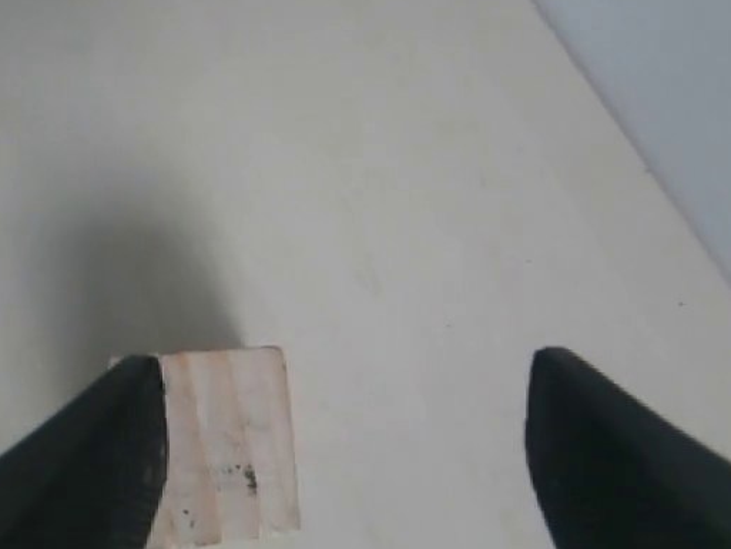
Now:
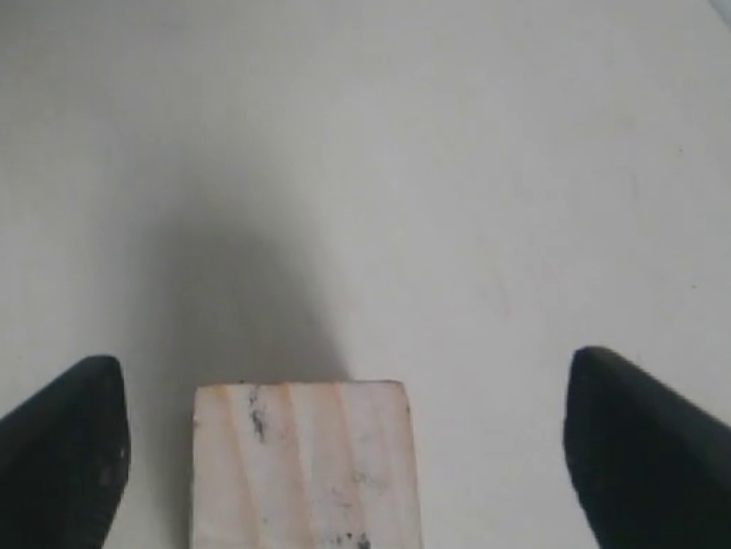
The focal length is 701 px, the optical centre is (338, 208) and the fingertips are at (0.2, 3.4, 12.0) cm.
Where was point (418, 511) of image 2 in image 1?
[292, 445]
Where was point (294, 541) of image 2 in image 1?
[193, 472]
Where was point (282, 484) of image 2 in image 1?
[183, 430]
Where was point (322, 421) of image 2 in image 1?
[215, 381]
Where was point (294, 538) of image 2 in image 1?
[193, 470]
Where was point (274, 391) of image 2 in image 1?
[174, 359]
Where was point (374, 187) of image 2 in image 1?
[261, 186]
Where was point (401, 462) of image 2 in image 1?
[278, 408]
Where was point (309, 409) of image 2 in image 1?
[204, 372]
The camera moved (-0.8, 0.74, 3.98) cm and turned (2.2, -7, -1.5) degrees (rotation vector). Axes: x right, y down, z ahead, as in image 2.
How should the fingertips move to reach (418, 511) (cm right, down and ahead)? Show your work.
Same point in image 1: (292, 445)
Lens distortion: small
With the camera's turn undone = (292, 445) rotated by (-2.2, 7, 1.5) degrees = (371, 475)
Parallax in x = 371 - 418 = -47 px
Pixels from centre = 371 - 338 = 33 px
Depth = (focal length * move right - pixels from centre * move ahead) / parallax = (701 * (-0.8) - 33 * 3.98) / (-47) = (-560.8 - 131.34) / (-47) = -692.14 / (-47) = 14.7 cm
Right of the camera = (x - centre x) * depth / focal length = (418 - 338) * 14.7 / 701 = 1.7 cm
Down from the camera = (y - centre y) * depth / focal length = (511 - 208) * 14.7 / 701 = 6.4 cm
Offset = (right, down, depth) - fingertips = (1.7, 6.4, 14.7) - (0.2, 3.4, 12.0) = (1.5, 3.0, 2.7) cm
Between the fingers? no
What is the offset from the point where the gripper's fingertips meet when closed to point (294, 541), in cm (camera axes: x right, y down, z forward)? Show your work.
Same point in image 1: (193, 472)
Lens distortion: small
With the camera's turn undone = (193, 472) rotated by (-2.2, 7, 1.5) degrees = (272, 495)
Parallax in y = 495 - 541 = -46 px
Pixels from centre = 495 - 208 = 287 px
Depth = (focal length * move down - pixels from centre * move ahead) / parallax = (701 * 0.74 - 287 * 3.98) / (-46) = (518.74 - 1142.26) / (-46) = -623.52 / (-46) = 13.6 cm
Right of the camera = (x - centre x) * depth / focal length = (294 - 338) * 13.6 / 701 = -0.9 cm
Down from the camera = (y - centre y) * depth / focal length = (541 - 208) * 13.6 / 701 = 6.5 cm
Offset = (right, down, depth) - fingertips = (-0.9, 6.5, 13.6) - (0.2, 3.4, 12.0) = (-1.1, 3.1, 1.6) cm
Between the fingers? no
